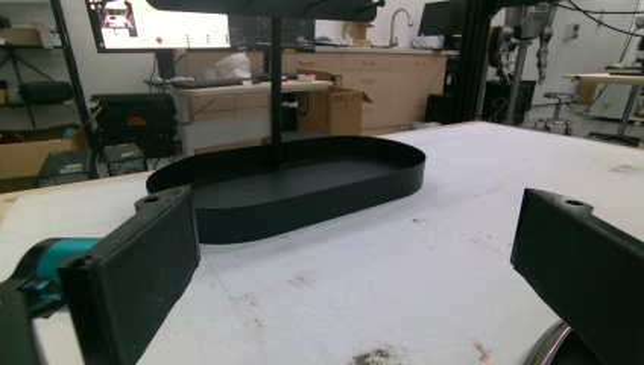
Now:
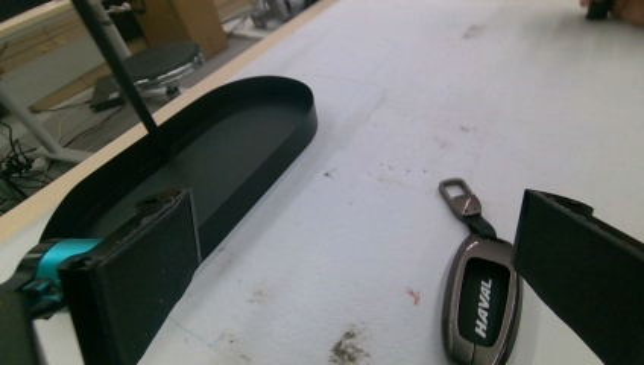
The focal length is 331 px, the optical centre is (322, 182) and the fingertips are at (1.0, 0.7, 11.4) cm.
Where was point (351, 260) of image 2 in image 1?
[413, 291]
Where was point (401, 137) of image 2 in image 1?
[510, 218]
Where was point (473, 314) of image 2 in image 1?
out of view
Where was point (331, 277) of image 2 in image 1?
[384, 296]
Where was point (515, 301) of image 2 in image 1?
out of view
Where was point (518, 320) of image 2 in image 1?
out of view
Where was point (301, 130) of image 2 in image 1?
[395, 177]
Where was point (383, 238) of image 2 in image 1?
[459, 286]
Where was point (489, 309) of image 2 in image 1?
out of view
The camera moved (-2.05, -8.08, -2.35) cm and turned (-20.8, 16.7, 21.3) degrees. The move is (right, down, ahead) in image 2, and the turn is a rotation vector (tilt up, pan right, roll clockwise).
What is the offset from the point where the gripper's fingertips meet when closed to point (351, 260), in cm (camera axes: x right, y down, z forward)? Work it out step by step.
Same point in image 1: (413, 291)
Lens distortion: small
Corrected for the turn = (413, 291) rotated by (20.8, -16.7, -21.3) degrees = (323, 147)
Parallax in y = 147 - 260 = -113 px
Pixels from centre = 147 - 182 = -35 px
Depth = (focal length * move down - pixels from centre * move ahead) / parallax = (331 * (-8.08) - (-35) * (-2.35)) / (-113) = (-2674.48 - 82.25) / (-113) = -2756.73 / (-113) = 24.4 cm
Right of the camera = (x - centre x) * depth / focal length = (351 - 322) * 24.4 / 331 = 2.1 cm
Down from the camera = (y - centre y) * depth / focal length = (260 - 182) * 24.4 / 331 = 5.7 cm
From the fingertips = (right, down, depth) - fingertips = (2.1, 5.7, 24.4) - (1.0, 0.7, 11.4) = (1.1, 5.0, 13.0) cm
Would the fingertips close on that exact spot? no
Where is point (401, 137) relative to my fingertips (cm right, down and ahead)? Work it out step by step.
Same point in image 1: (510, 218)
Lens distortion: small
Corrected for the turn = (510, 218) rotated by (20.8, -16.7, -21.3) degrees = (384, 50)
Parallax in y = 50 - 137 = -87 px
Pixels from centre = 50 - 182 = -132 px
Depth = (focal length * move down - pixels from centre * move ahead) / parallax = (331 * (-8.08) - (-132) * (-2.35)) / (-87) = (-2674.48 - 310.2) / (-87) = -2984.68 / (-87) = 34.3 cm
Right of the camera = (x - centre x) * depth / focal length = (401 - 322) * 34.3 / 331 = 8.2 cm
Down from the camera = (y - centre y) * depth / focal length = (137 - 182) * 34.3 / 331 = -4.7 cm
From the fingertips = (right, down, depth) - fingertips = (8.2, -4.7, 34.3) - (1.0, 0.7, 11.4) = (7.2, -5.4, 22.9) cm
Would the fingertips close on that exact spot? no
